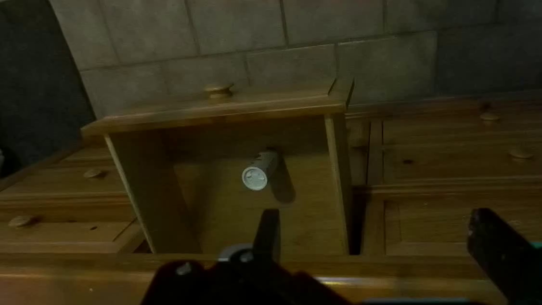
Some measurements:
Jaw opening for the small pale canister? Tell me briefly.

Probably around 3.7 centimetres.

The small pale canister: how long? Tell me briefly.

Roughly 7.3 centimetres.

How far does the camera sit from the small pale canister? Tell me briefly.

Roughly 53.4 centimetres.

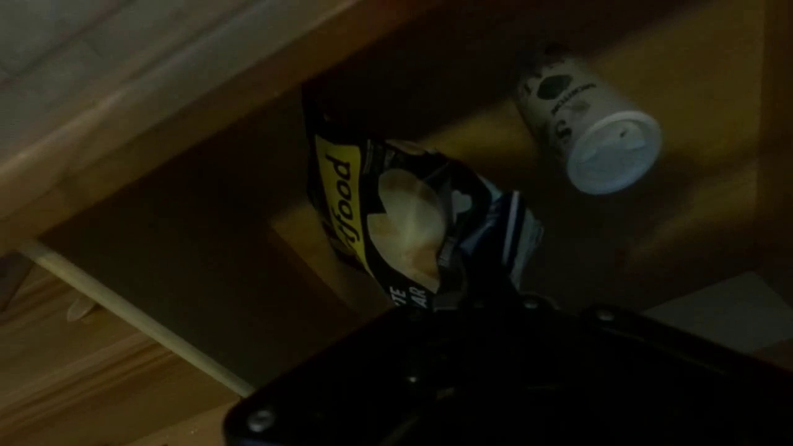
Jaw opening for the white-lidded canister? Tell me briefly.

Probably around 3.9 centimetres.

How far does the camera sit from the white-lidded canister? Tell me briefly.

Roughly 19.0 centimetres.

